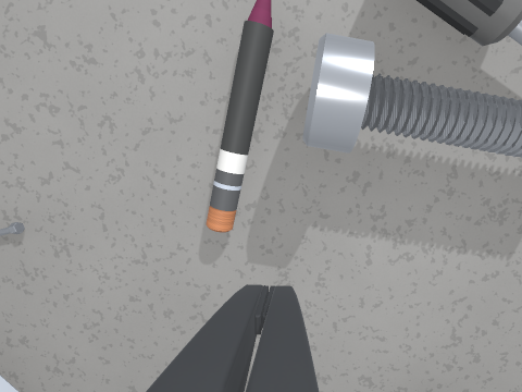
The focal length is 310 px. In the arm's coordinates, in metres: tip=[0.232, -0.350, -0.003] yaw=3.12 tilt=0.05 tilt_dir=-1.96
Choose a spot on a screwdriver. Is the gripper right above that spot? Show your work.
Screwdriver: at (507, 20)
Where the gripper would land: (276, 263)
Offset right in the picture ≈ 0.078 m
Offset up in the picture ≈ 0.099 m
Picture right, in the arm's axes = (cos(yaw), sin(yaw)) = (cos(3.12), sin(3.12)) = (-1.000, 0.022)
Picture up, in the arm's axes = (-sin(yaw), cos(yaw)) = (-0.022, -1.000)
Move = offset right × picture right + offset up × picture up = 0.078 × (-1.000, 0.022) + 0.099 × (-0.022, -1.000) = (-0.080, -0.097) m
New position = tip + move = (0.232, -0.350) + (-0.080, -0.097) = (0.152, -0.447) m
Distance to move = √((-0.080)² + (-0.097)²) = 0.126 m
Lined up (within 0.02 m)? 0.126 ≥ 0.02, so no
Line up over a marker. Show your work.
Marker: at (240, 117)
Where the gripper would land: (276, 263)
Offset right in the picture ≈ -0.013 m
Offset up in the picture ≈ 0.065 m
Picture right, in the arm's axes = (cos(yaw), sin(yaw)) = (cos(3.12), sin(3.12)) = (-1.000, 0.022)
Picture up, in the arm's axes = (-sin(yaw), cos(yaw)) = (-0.022, -1.000)
Move = offset right × picture right + offset up × picture up = -0.013 × (-1.000, 0.022) + 0.065 × (-0.022, -1.000) = (0.012, -0.065) m
New position = tip + move = (0.232, -0.350) + (0.012, -0.065) = (0.244, -0.415) m
Distance to move = √(0.012² + (-0.065)²) = 0.066 m
Lined up already (within 0.02 m)? 0.066 ≥ 0.02, so no
